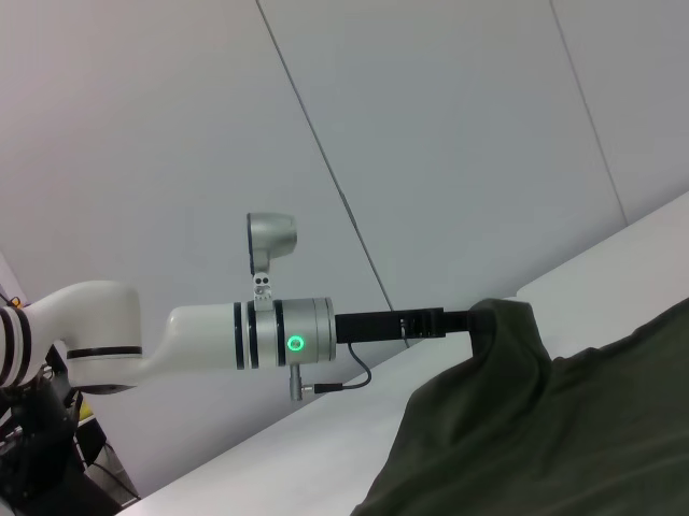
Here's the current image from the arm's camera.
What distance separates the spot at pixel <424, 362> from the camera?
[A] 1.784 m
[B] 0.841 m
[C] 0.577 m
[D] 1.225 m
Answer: B
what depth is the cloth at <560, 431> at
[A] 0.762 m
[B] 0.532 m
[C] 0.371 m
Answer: B
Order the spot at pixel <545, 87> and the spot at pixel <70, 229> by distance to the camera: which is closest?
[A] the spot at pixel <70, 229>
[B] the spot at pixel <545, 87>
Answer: A
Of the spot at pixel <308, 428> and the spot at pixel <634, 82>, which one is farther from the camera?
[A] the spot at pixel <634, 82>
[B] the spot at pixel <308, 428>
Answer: A
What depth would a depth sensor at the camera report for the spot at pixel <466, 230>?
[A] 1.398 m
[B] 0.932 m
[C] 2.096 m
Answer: B
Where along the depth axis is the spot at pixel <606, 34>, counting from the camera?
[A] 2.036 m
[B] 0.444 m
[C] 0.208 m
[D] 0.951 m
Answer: D
